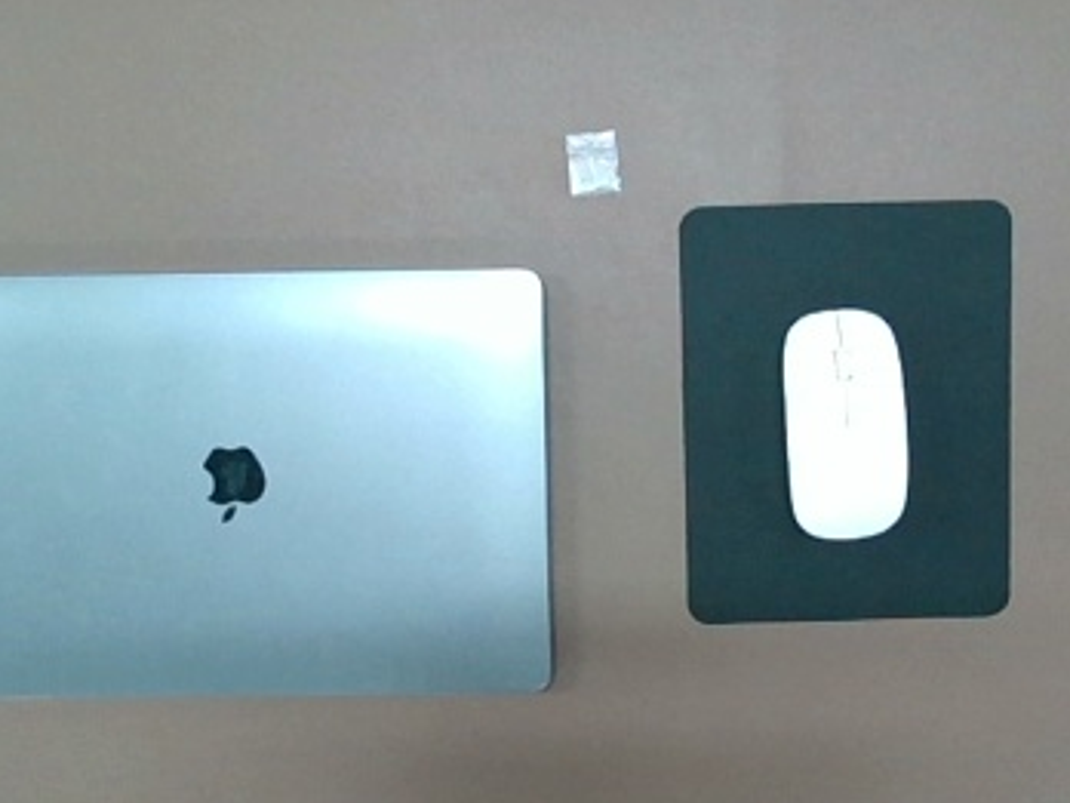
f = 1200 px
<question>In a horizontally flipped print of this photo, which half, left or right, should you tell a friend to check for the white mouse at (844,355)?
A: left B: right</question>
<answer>A</answer>
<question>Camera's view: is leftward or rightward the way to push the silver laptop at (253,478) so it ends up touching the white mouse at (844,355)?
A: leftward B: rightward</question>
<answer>B</answer>
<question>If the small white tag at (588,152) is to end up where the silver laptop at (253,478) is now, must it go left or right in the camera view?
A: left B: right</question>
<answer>A</answer>
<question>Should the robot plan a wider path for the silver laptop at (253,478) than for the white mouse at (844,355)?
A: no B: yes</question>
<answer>B</answer>
